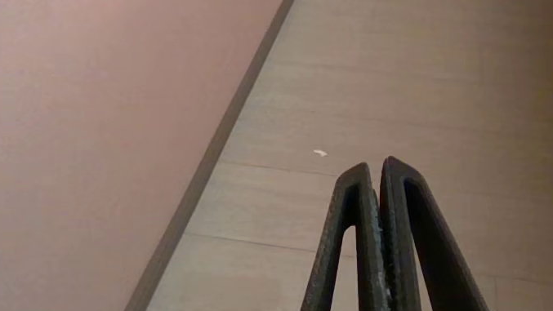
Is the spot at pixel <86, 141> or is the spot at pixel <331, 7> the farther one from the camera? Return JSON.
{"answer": "spot at pixel <331, 7>"}
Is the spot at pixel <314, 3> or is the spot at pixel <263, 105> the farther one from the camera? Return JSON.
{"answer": "spot at pixel <314, 3>"}
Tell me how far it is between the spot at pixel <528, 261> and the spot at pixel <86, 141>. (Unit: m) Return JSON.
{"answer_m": 0.74}
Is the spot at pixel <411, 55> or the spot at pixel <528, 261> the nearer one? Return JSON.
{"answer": "spot at pixel <528, 261>"}
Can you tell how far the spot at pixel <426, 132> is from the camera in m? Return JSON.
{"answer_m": 1.16}
